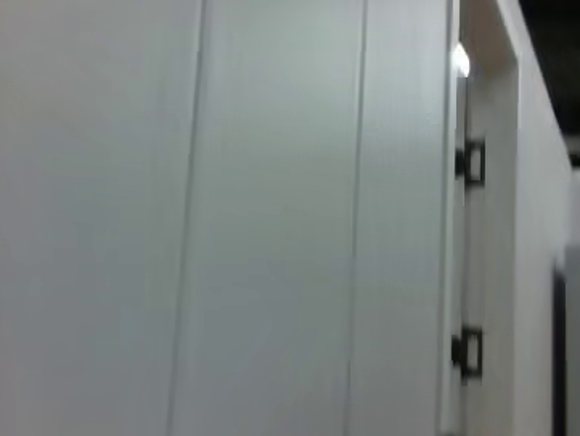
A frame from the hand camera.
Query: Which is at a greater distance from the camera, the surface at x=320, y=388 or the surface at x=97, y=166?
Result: the surface at x=320, y=388
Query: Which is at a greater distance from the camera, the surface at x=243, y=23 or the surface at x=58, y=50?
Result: the surface at x=243, y=23
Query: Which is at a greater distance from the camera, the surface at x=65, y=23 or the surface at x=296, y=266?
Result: the surface at x=296, y=266
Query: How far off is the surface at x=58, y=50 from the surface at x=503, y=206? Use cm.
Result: 112.8 cm
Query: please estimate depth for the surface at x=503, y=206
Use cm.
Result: 147.2 cm
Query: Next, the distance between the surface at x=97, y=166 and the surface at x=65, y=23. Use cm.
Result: 6.6 cm
